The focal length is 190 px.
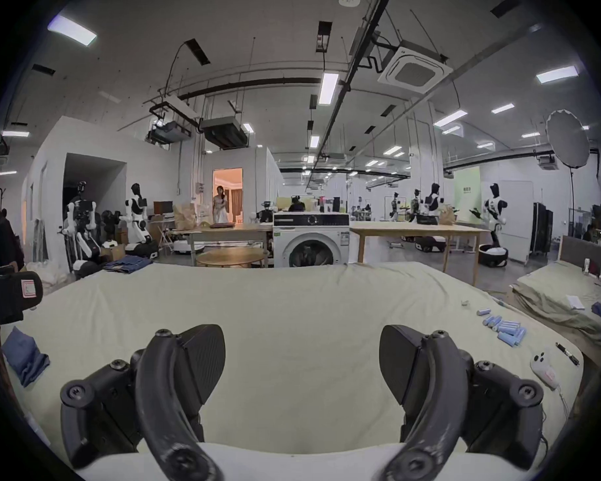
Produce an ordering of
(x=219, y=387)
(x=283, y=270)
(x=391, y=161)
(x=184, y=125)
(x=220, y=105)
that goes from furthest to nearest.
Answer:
(x=391, y=161)
(x=220, y=105)
(x=184, y=125)
(x=283, y=270)
(x=219, y=387)

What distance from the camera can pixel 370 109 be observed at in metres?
6.27

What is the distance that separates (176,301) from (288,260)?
3.135ft

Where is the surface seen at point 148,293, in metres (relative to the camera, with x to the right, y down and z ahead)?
(-0.607, 0.209, 0.566)

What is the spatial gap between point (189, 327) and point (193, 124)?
20.436 feet

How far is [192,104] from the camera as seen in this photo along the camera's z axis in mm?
4434

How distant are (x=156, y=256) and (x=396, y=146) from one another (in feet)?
27.87

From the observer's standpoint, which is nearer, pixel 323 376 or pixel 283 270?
pixel 323 376

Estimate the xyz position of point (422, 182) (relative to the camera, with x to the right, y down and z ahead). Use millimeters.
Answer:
(4153, -1971, 5304)

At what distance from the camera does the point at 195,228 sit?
152.6 cm

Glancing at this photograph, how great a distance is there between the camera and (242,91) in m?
4.92

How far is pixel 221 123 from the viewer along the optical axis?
14.005 feet

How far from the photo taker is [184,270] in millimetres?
892

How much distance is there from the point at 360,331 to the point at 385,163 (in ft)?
29.15

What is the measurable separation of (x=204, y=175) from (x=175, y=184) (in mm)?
1114

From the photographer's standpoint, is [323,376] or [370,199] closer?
[323,376]

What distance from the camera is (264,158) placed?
601.5 centimetres

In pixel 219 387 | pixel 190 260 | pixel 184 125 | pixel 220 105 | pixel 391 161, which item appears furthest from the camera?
pixel 391 161

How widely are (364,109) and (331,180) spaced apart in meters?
3.53

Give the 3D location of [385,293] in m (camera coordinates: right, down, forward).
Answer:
(0.307, 0.194, 0.617)

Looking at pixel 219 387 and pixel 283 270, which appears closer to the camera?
pixel 219 387

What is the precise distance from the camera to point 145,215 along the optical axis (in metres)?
2.96

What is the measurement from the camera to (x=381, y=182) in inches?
296.97
